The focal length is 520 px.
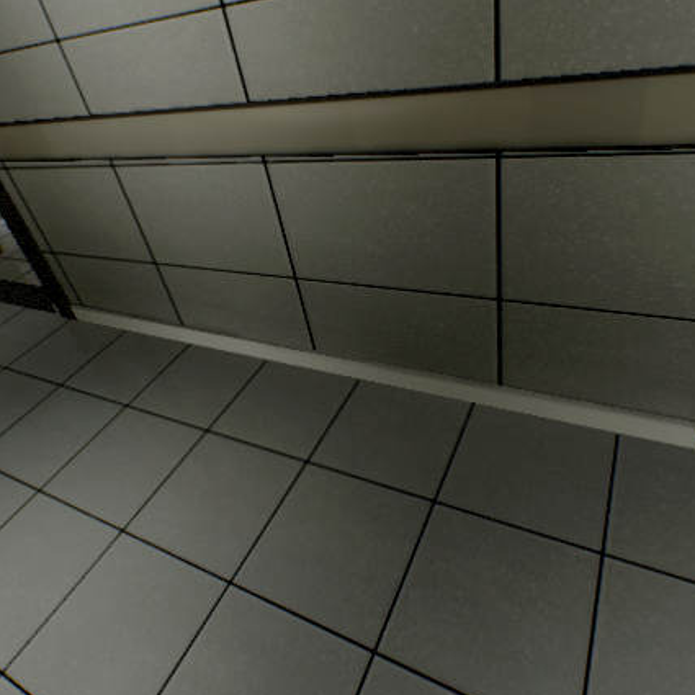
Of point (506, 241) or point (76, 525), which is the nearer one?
point (506, 241)

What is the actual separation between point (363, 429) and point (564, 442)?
726mm

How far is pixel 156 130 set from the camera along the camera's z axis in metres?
1.89

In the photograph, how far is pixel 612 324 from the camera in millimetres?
1651

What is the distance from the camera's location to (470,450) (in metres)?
1.93

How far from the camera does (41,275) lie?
9.91ft

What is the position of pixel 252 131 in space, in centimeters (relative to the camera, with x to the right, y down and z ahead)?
(-32, -73, 171)

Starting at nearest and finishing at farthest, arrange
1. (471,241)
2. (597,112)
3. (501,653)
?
1. (597,112)
2. (501,653)
3. (471,241)

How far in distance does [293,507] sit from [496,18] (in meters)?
1.59

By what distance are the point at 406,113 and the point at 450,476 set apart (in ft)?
3.90

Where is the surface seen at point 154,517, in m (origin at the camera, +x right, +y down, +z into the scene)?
(-0.71, 0.62, 1.92)

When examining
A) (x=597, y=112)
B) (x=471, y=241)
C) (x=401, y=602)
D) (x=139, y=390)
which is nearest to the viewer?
(x=597, y=112)

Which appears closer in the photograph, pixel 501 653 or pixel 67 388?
pixel 501 653

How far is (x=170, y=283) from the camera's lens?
8.32ft

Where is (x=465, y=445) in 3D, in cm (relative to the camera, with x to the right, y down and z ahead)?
(42, 35, 195)

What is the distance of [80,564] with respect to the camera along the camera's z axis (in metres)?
1.81

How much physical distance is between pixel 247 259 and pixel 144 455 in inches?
36.5

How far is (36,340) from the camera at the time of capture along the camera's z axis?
3055 millimetres

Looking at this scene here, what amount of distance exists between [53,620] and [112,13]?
6.63 ft

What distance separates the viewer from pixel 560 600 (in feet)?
4.89

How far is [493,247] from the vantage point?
5.44 ft

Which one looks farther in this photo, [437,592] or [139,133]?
[139,133]

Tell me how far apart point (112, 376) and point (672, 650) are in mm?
2456
